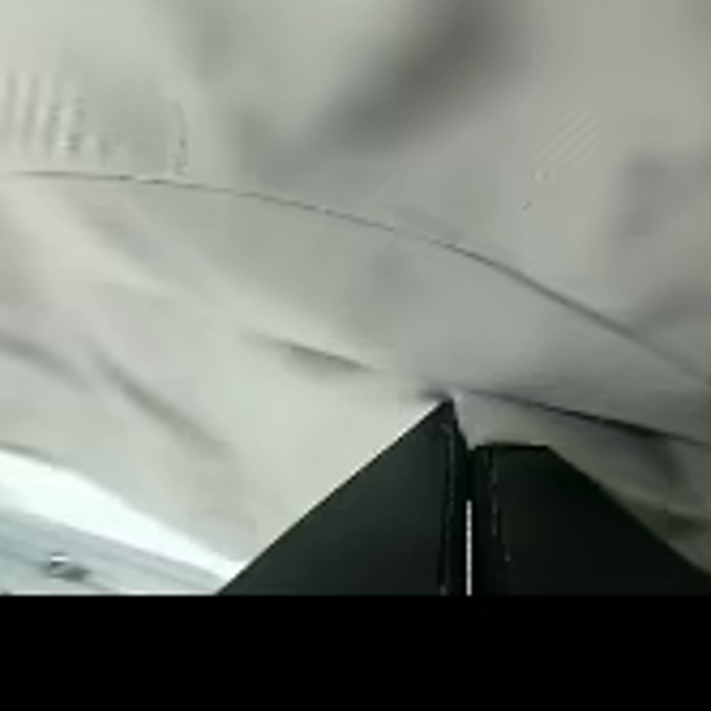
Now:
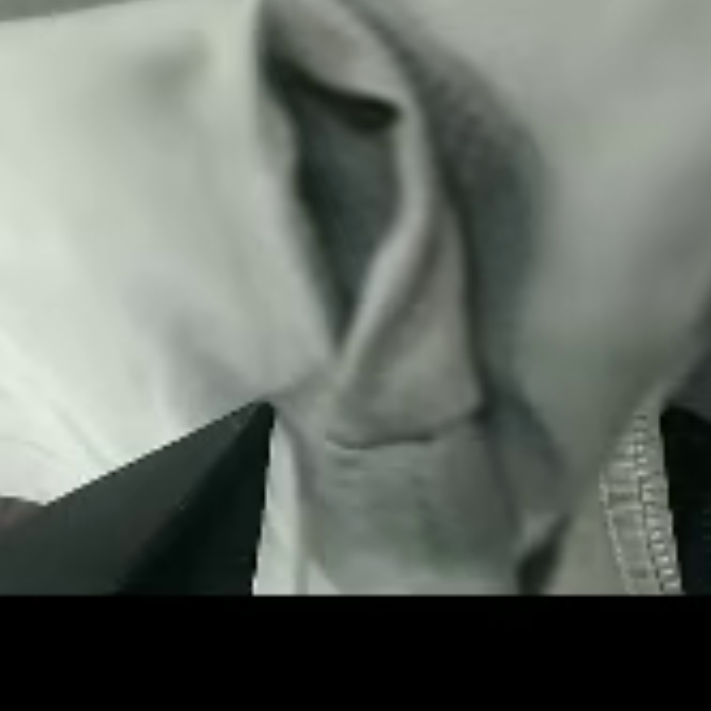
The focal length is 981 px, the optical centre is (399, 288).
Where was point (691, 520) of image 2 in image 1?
on the gripper
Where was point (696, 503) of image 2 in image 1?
on the gripper
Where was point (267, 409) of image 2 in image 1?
on the gripper
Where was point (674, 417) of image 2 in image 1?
on the gripper
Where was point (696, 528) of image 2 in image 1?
on the gripper
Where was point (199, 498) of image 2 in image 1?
on the gripper
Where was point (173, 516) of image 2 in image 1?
on the gripper
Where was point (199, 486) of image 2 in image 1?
on the gripper
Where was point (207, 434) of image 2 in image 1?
on the gripper
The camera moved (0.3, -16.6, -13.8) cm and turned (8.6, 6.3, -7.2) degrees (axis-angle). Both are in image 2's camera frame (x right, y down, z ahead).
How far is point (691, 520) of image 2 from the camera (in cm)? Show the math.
Same point in image 1: it moves with the camera, so can't triangulate
Depth: about 15.3 cm
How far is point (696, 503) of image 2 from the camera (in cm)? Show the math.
Same point in image 1: it moves with the camera, so can't triangulate
Depth: about 15.0 cm
